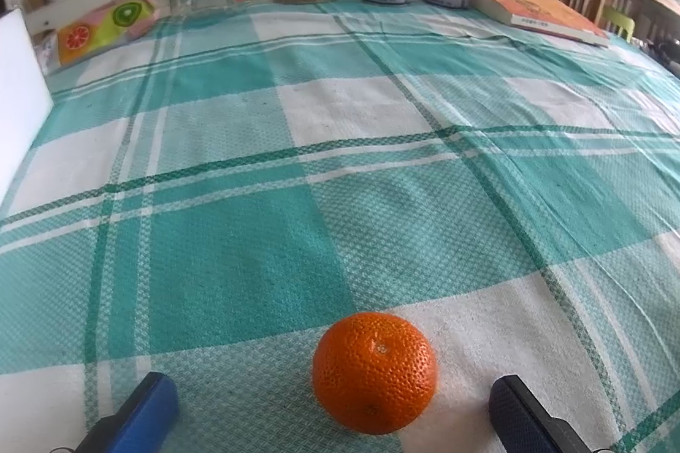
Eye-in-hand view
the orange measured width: 3.3 cm
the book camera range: 36.0 cm
